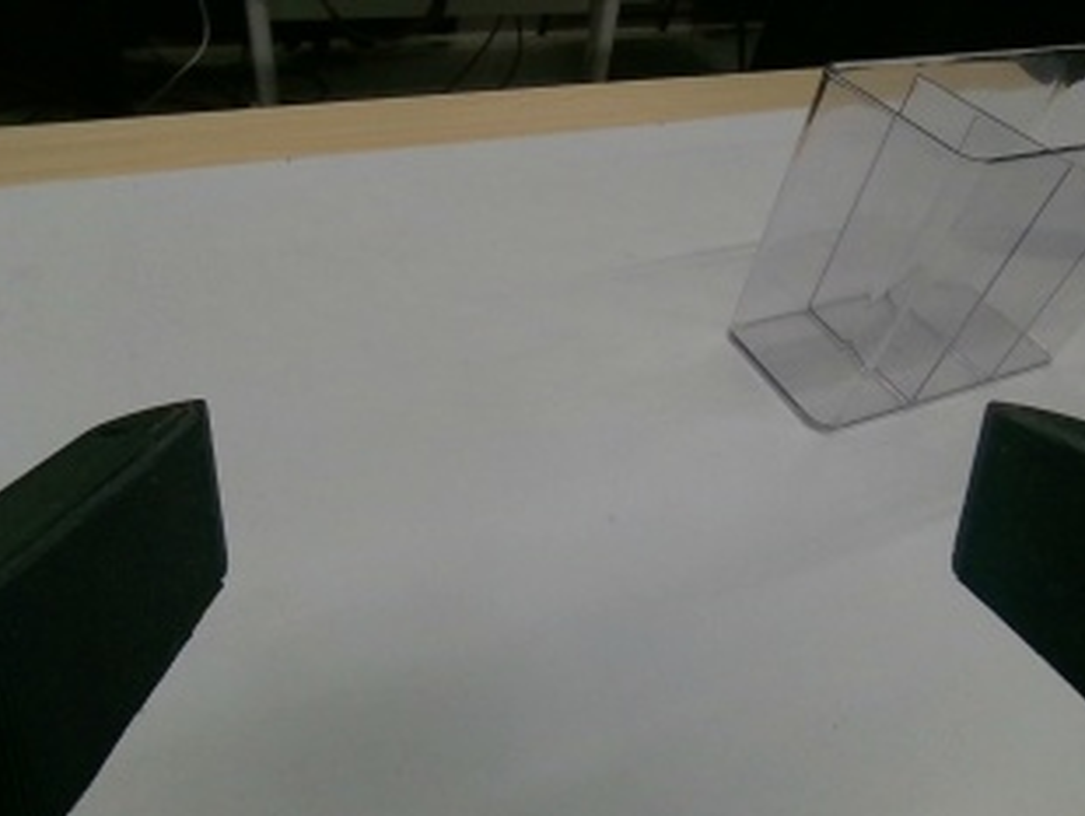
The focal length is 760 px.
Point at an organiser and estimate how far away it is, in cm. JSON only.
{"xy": [953, 225], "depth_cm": 20.5}
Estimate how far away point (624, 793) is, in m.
0.175
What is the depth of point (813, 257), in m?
0.246
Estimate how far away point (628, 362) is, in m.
0.278
